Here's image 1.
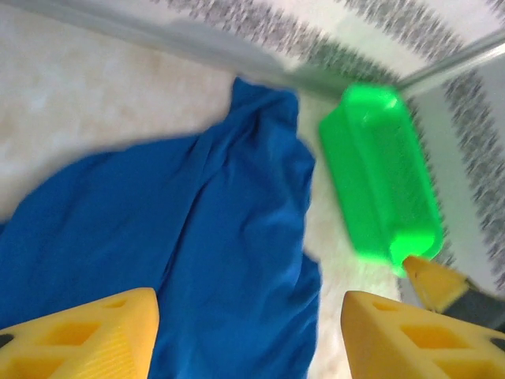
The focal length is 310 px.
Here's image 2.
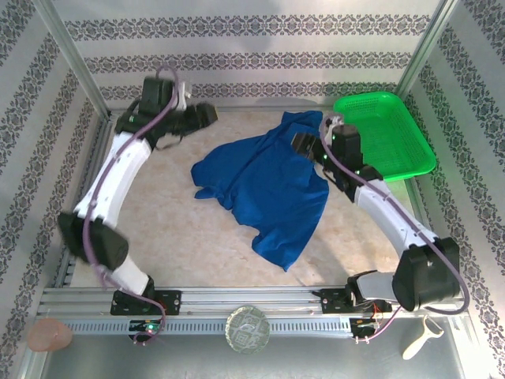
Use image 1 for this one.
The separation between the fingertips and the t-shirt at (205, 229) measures 13.3 inches.
